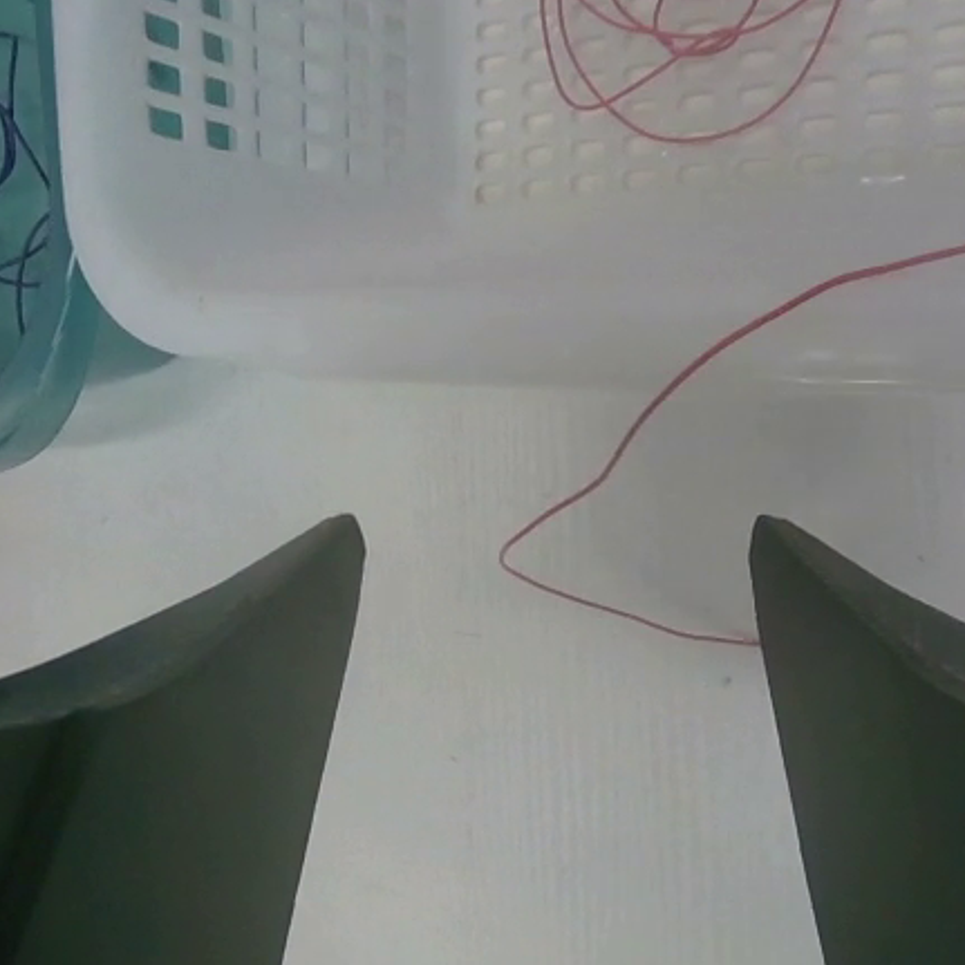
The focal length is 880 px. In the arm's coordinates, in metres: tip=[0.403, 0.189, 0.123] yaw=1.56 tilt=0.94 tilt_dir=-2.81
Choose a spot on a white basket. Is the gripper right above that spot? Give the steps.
White basket: pixel (379, 200)
Where the gripper would land: (719, 503)
Error right in the image ≈ -0.093 m
Error up in the image ≈ 0.089 m
Image right, in the arm's axes = (cos(yaw), sin(yaw)) = (cos(1.56), sin(1.56)) = (0.011, 1.000)
Image up, in the arm's axes = (-sin(yaw), cos(yaw)) = (-1.000, 0.011)
Move = error right × image right + error up × image up = -0.093 × (0.011, 1.000) + 0.089 × (-1.000, 0.011) = (-0.090, -0.092) m
Target = tip + move = (0.403, 0.189) + (-0.090, -0.092) = (0.313, 0.097) m
Distance to move = √((-0.090)² + (-0.092)²) = 0.129 m
Lined up (within 0.02 m)? 0.129 ≥ 0.02, so no
